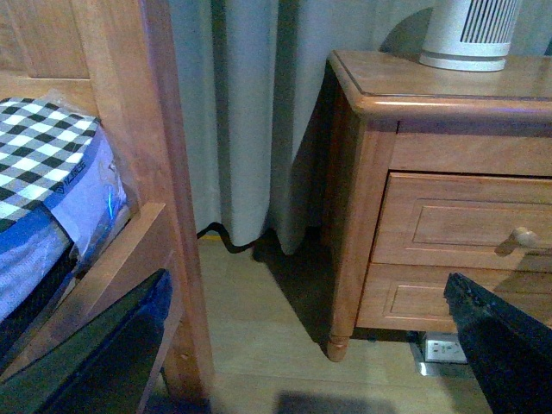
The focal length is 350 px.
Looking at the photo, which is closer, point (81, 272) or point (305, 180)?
point (81, 272)

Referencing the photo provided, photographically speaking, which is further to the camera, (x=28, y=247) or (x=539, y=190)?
(x=539, y=190)

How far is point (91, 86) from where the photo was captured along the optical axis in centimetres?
30.8

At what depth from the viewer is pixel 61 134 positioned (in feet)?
0.91

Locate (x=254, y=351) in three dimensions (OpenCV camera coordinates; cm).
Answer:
(-4.3, 27.5, 67.7)

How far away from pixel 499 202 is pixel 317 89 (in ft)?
1.30

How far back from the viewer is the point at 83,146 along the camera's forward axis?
27.1 centimetres

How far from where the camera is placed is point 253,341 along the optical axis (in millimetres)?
696

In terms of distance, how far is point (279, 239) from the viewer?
35.72 inches

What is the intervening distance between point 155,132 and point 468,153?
0.35 metres

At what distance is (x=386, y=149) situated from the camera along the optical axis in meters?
0.41

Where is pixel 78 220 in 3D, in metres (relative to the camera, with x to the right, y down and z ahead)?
(-0.143, 0.006, 0.249)

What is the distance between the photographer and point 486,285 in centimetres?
50.6

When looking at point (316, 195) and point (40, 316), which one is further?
point (316, 195)

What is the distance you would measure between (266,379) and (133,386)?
60.7 cm

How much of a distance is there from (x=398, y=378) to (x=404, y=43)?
0.65 m

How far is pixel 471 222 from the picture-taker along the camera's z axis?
1.489ft

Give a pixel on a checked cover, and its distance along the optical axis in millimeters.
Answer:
(39, 155), 253 millimeters
